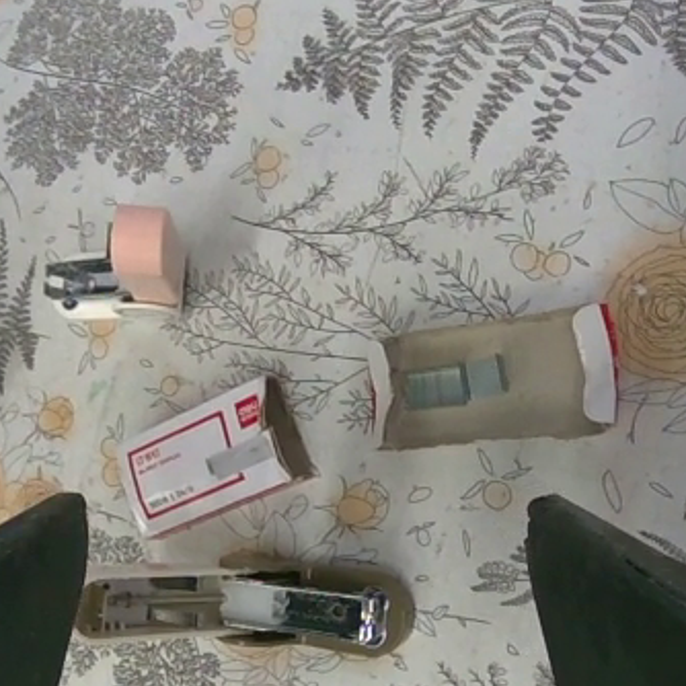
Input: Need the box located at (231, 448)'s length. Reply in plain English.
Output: At its longest, the box located at (231, 448) measures roughly 6.8 centimetres.
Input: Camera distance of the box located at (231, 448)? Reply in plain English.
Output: The distance from the camera to the box located at (231, 448) comes out to 28.0 centimetres.
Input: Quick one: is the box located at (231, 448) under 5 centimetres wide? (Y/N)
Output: Y.
